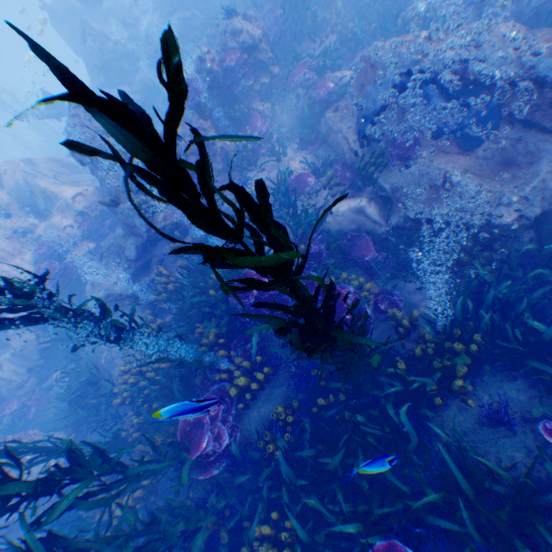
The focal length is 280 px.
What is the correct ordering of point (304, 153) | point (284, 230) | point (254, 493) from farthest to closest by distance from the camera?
point (304, 153), point (254, 493), point (284, 230)

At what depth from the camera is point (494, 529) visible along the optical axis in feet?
12.2

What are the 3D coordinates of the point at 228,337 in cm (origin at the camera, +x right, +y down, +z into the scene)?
(-127, 164, 734)

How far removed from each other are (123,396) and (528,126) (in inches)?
481

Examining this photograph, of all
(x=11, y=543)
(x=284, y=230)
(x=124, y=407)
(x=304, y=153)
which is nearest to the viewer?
(x=284, y=230)

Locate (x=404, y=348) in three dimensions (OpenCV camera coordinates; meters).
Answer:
(2.81, 1.59, 6.01)

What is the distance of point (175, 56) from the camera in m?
1.13

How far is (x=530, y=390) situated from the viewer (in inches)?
179

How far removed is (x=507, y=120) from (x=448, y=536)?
7758 mm

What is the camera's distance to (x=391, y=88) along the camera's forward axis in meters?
5.73

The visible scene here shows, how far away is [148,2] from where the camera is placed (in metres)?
18.1

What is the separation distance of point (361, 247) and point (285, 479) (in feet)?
17.6

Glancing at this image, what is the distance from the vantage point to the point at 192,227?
372 inches

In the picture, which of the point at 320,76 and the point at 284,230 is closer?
the point at 284,230

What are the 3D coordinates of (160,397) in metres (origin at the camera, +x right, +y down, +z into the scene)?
(-2.85, 3.00, 6.84)

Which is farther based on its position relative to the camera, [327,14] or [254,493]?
[327,14]

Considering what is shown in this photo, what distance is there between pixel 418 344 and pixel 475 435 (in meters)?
1.67

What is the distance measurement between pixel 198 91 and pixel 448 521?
1164 centimetres

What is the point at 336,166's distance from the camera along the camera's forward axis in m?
8.90

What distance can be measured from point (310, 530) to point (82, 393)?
832cm

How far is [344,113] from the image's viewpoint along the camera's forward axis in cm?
838

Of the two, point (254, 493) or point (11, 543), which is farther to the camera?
point (254, 493)

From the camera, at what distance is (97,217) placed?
41.4 ft
